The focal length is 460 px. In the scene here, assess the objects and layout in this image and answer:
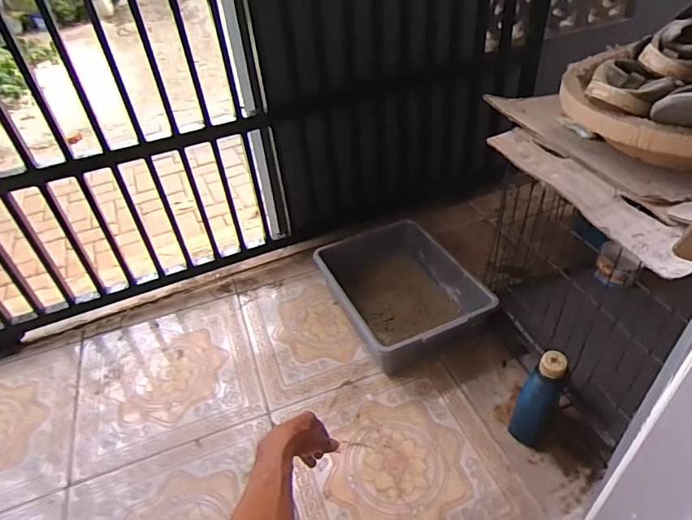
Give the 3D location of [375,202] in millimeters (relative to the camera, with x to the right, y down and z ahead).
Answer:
(90, -174, 1396)

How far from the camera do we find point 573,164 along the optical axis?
690 millimetres

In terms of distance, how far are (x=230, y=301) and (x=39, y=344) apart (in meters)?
0.517

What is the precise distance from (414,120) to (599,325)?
2.641 ft

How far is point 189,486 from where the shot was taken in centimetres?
87.9

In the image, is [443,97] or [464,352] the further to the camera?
[443,97]

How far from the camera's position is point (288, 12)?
101.2 cm

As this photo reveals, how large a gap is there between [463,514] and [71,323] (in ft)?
3.578

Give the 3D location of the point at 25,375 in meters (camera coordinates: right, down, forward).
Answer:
(-0.791, 0.286, 1.132)

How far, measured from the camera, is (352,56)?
1131 millimetres

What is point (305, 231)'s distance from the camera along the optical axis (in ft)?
4.469

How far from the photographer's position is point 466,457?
2.874ft

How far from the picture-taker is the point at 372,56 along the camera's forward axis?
1162mm

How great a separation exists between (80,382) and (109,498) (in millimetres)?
348

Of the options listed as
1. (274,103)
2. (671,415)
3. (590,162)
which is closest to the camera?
(671,415)

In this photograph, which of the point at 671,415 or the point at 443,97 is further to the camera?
the point at 443,97

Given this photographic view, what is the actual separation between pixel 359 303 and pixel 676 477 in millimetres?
759

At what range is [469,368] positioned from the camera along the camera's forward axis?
106.9cm

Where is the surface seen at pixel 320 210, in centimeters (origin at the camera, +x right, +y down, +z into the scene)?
(-7.5, -14.4, 134.7)

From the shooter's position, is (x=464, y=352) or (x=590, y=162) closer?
(x=590, y=162)

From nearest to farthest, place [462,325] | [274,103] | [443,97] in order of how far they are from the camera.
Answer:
1. [462,325]
2. [274,103]
3. [443,97]

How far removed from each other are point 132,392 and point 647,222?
106.5cm

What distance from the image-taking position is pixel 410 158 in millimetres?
1389
